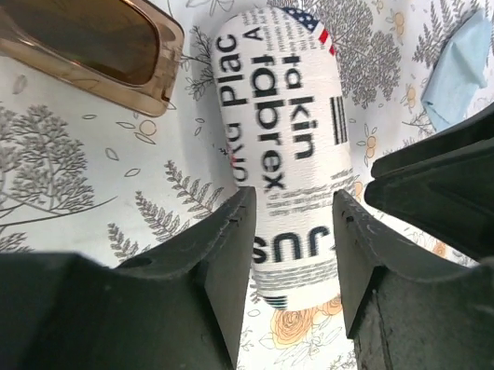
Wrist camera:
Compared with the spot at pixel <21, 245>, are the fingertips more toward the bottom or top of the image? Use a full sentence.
The fingertips are nearer the top of the image than the spot at pixel <21, 245>.
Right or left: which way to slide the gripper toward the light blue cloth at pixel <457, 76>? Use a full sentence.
For alignment with the light blue cloth at pixel <457, 76>, the direction of travel is right.
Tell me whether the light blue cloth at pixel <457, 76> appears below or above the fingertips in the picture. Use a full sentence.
In the picture, the light blue cloth at pixel <457, 76> is above the fingertips.
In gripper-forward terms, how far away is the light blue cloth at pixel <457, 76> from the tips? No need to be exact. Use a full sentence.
The gripper's remaining advance to be level with the light blue cloth at pixel <457, 76> is 7 inches.
